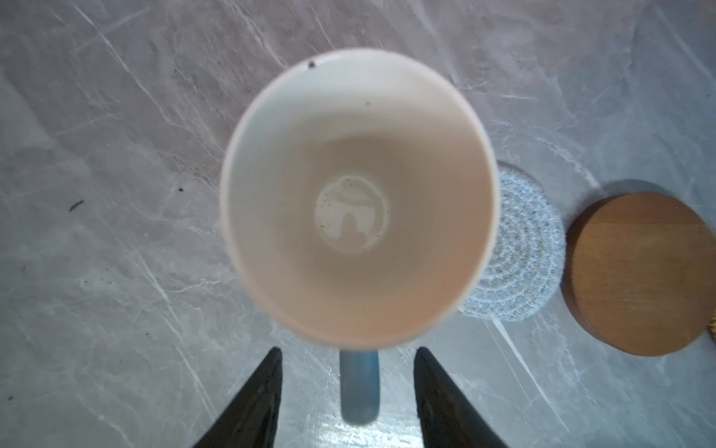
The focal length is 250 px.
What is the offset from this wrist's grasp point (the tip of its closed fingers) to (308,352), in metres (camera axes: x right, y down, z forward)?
(-0.029, 0.042, 0.093)

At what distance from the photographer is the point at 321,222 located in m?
0.18

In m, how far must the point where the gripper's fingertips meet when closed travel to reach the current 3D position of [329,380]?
0.11

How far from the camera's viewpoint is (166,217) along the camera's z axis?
0.19m

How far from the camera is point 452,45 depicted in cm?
19.5

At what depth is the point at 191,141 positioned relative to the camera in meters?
0.19

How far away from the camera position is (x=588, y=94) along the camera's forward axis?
19.4 centimetres

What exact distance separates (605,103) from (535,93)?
5.5 centimetres

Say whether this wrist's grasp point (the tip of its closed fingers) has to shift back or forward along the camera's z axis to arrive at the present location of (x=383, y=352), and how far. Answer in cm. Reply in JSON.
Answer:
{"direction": "forward", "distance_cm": 9.3}

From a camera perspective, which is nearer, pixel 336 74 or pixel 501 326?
pixel 336 74

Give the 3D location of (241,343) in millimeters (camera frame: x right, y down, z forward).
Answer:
(-80, 86, 187)

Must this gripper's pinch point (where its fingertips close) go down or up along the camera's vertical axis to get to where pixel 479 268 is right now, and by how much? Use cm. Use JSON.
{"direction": "up", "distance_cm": 3.7}

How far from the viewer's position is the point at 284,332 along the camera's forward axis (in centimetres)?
18.8

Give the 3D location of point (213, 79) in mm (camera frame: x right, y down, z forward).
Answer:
(-104, -100, 192)

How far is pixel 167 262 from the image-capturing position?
0.19 metres

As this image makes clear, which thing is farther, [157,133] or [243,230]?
[157,133]

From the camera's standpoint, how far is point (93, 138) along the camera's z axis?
19.0 centimetres

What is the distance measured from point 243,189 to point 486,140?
7.6cm

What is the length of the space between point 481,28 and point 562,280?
19.0 centimetres

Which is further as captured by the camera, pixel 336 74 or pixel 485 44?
pixel 485 44

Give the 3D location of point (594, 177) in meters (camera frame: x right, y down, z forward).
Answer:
(0.188, -0.030, 0.192)

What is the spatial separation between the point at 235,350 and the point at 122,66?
0.718 feet

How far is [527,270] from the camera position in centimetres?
18.3

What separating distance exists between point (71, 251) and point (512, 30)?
0.37 metres

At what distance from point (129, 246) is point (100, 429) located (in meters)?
0.13
